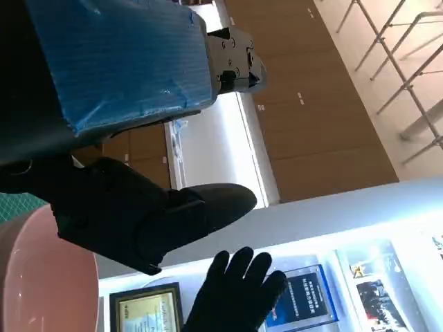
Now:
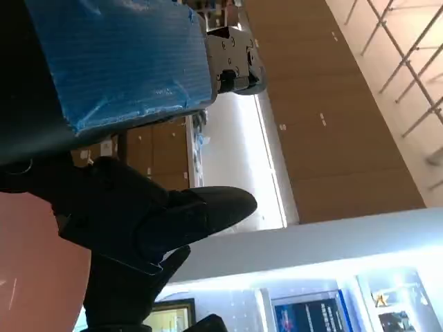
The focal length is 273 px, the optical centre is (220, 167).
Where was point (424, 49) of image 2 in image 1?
[397, 26]
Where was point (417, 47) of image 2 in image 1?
[391, 24]
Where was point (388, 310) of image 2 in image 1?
[365, 280]
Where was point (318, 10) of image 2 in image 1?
out of view
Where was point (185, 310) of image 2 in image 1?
[169, 294]
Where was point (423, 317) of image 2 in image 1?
[396, 283]
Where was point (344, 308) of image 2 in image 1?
[324, 281]
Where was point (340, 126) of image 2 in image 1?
[318, 105]
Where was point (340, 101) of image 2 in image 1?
[317, 80]
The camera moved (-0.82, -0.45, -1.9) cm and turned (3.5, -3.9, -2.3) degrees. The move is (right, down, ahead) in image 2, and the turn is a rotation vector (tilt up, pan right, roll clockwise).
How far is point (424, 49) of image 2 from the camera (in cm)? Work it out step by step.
Match in image 1: (397, 26)
Lens distortion: small
Without the rotation = (397, 26) rotated by (-3.5, 3.9, 2.3) degrees = (424, 48)
Shift in y = 48 - 49 = -1 px, too small to triangulate
Estimated depth: about 275.1 cm
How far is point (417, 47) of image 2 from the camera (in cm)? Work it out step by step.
Match in image 1: (391, 24)
Lens distortion: small
Without the rotation = (391, 24) rotated by (-3.5, 3.9, 2.3) degrees = (418, 46)
Shift in x = 418 - 417 = 1 px, too small to triangulate
Estimated depth: about 276.1 cm
